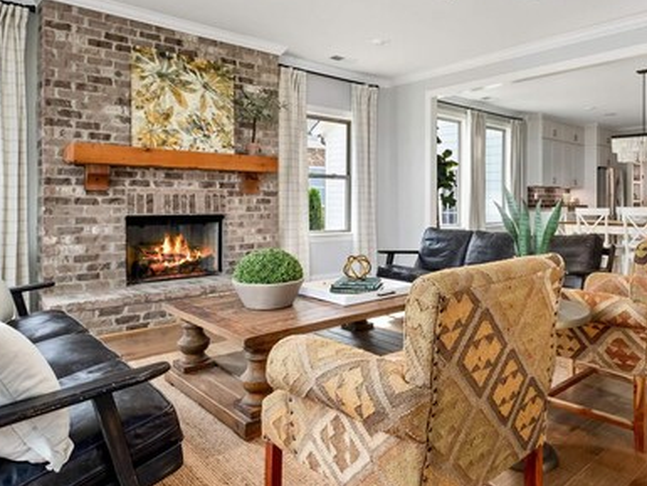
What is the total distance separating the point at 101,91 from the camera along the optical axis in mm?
4543

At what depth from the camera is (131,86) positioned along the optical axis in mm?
4671

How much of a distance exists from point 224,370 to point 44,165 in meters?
2.41

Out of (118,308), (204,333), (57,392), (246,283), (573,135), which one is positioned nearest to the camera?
(57,392)

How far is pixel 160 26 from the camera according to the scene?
4.76m

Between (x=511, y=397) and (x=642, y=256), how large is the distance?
1.11 metres

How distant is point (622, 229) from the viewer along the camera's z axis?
5638 mm

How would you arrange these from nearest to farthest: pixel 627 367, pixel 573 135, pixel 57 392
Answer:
pixel 57 392, pixel 627 367, pixel 573 135

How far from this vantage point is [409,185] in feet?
21.2

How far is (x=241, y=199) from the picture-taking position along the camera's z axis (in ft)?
17.5

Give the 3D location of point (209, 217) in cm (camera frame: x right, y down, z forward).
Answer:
(-110, -26, 530)

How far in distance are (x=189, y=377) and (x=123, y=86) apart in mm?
2791

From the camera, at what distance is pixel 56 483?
1445 mm

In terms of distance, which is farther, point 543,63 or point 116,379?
point 543,63

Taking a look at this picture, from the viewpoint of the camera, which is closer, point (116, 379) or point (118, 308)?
point (116, 379)

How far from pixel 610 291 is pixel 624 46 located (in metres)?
2.86

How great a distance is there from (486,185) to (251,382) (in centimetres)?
662

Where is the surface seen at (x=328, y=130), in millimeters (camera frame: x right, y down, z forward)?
(96, -1422, 6362)

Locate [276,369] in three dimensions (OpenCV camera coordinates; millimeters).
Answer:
(-120, 350, 1451)

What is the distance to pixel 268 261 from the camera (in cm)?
274

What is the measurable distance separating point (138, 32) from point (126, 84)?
1.55ft

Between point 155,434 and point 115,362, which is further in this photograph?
point 115,362

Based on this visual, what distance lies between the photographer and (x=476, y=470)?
1.26 meters
